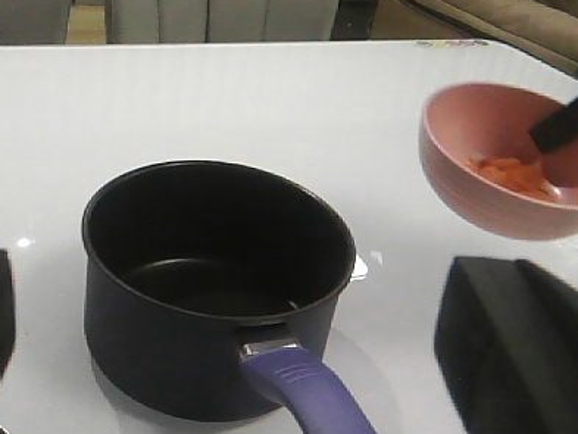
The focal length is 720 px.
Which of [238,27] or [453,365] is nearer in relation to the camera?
[453,365]

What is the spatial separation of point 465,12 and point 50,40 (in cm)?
99.5

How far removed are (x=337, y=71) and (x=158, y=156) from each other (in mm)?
360

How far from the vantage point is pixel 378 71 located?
38.87 inches

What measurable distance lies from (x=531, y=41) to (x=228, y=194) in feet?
4.085

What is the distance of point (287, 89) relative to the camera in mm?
881

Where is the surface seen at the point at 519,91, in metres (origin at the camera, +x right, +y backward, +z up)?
(0.162, -0.521, 0.089)

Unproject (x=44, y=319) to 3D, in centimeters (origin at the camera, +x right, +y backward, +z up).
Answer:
(-16.1, -47.6, -6.8)

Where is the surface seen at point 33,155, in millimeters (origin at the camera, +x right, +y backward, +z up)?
(-237, -652, 56)

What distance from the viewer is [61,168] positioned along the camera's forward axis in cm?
64.0

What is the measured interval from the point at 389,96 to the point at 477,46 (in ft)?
1.033

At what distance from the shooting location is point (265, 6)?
1423 mm

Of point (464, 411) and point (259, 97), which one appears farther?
point (259, 97)

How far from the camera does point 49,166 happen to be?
2.097 feet

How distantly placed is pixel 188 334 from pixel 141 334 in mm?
31

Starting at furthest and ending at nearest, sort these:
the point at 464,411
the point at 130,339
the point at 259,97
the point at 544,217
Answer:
1. the point at 259,97
2. the point at 544,217
3. the point at 130,339
4. the point at 464,411

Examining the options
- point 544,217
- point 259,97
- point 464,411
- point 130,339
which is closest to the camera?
point 464,411

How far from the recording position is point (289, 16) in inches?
55.83

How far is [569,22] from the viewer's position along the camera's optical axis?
1.536 metres

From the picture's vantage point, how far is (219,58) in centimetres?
93.5

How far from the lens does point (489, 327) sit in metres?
0.101

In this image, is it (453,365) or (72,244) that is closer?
(453,365)

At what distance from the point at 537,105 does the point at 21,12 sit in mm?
981
